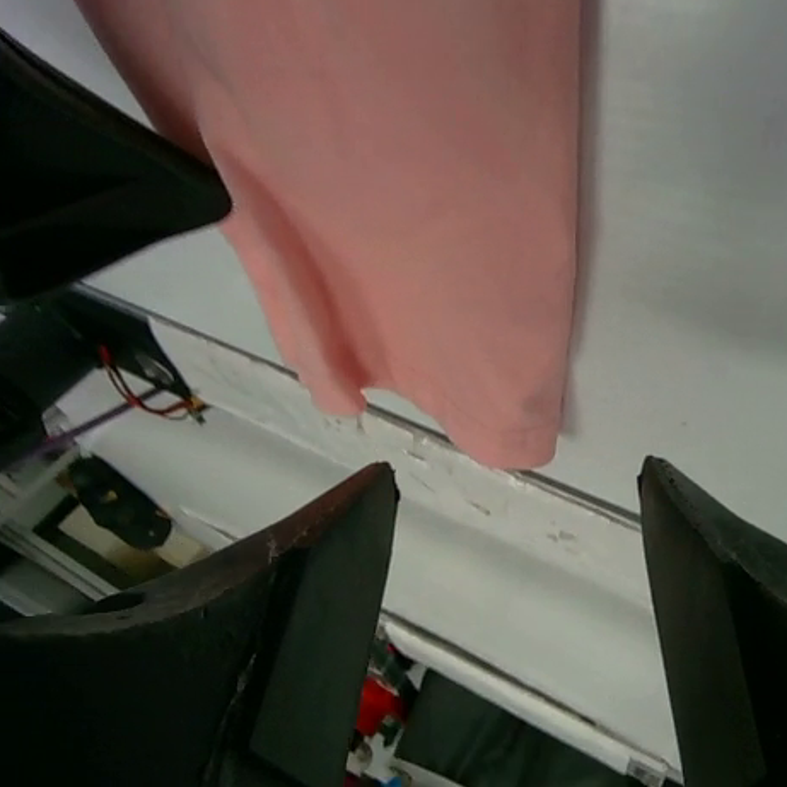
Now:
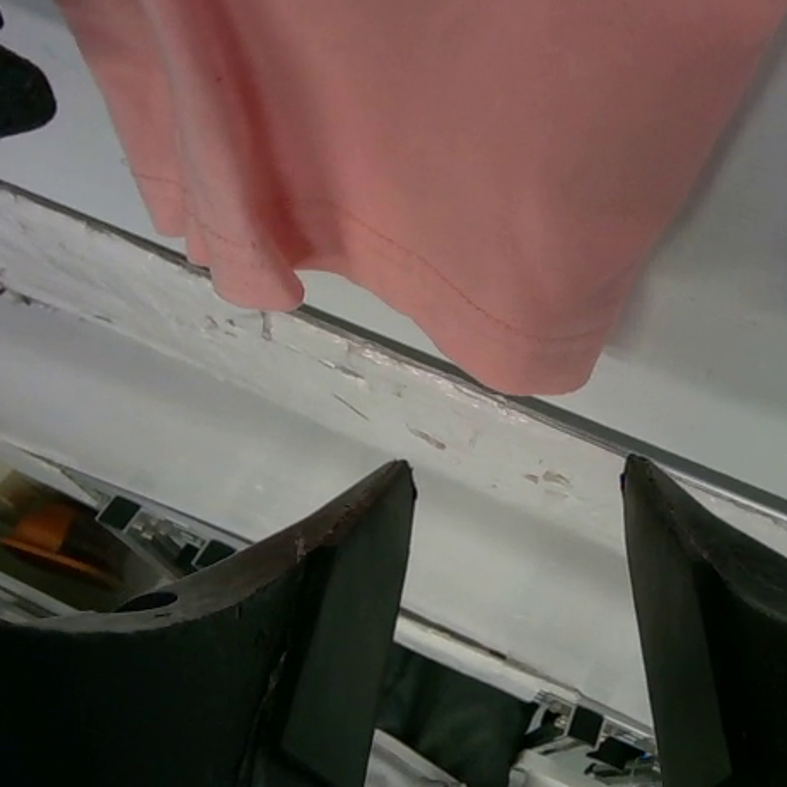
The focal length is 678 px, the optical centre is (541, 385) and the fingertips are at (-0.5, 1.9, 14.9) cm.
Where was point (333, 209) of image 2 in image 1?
[382, 351]
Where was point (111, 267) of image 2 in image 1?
[264, 386]
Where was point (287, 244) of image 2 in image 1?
[355, 374]
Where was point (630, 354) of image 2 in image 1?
[578, 439]
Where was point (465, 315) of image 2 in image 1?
[459, 415]
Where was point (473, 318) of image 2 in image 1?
[462, 418]
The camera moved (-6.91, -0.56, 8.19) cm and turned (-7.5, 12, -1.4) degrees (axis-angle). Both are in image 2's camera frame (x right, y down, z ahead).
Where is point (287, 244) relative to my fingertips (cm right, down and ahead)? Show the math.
Same point in image 1: (355, 374)
Lens distortion: small
With the camera's turn undone = (355, 374) rotated by (7.5, -12, 1.4) degrees = (188, 272)
Parallax in x = 188 - 287 = -99 px
Pixels from centre = 188 - 541 = -353 px
Depth = (focal length * move right - pixels from centre * move ahead) / parallax = (678 * (-6.91) - (-353) * 8.19) / (-99) = (-4684.98 - (-2891.07)) / (-99) = -1793.91 / (-99) = 18.1 cm
Right of the camera = (x - centre x) * depth / focal length = (287 - 541) * 18.1 / 678 = -6.8 cm
Down from the camera = (y - centre y) * depth / focal length = (244 - 385) * 18.1 / 678 = -3.8 cm
Offset = (right, down, depth) - fingertips = (-6.8, -3.8, 18.1) - (-0.5, 1.9, 14.9) = (-6.3, -5.7, 3.2) cm
Between the fingers? no
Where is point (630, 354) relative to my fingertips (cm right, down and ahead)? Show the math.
Same point in image 1: (578, 439)
Lens distortion: small
With the camera's turn undone = (578, 439) rotated by (7.5, -12, 1.4) degrees = (435, 349)
Parallax in x = 435 - 630 = -195 px
Pixels from centre = 435 - 541 = -106 px
Depth = (focal length * move right - pixels from centre * move ahead) / parallax = (678 * (-6.91) - (-106) * 8.19) / (-195) = (-4684.98 - (-868.14)) / (-195) = -3816.84 / (-195) = 19.6 cm
Right of the camera = (x - centre x) * depth / focal length = (630 - 541) * 19.6 / 678 = 2.6 cm
Down from the camera = (y - centre y) * depth / focal length = (354 - 385) * 19.6 / 678 = -0.9 cm
Offset = (right, down, depth) - fingertips = (2.6, -0.9, 19.6) - (-0.5, 1.9, 14.9) = (3.1, -2.8, 4.7) cm
Between the fingers? no
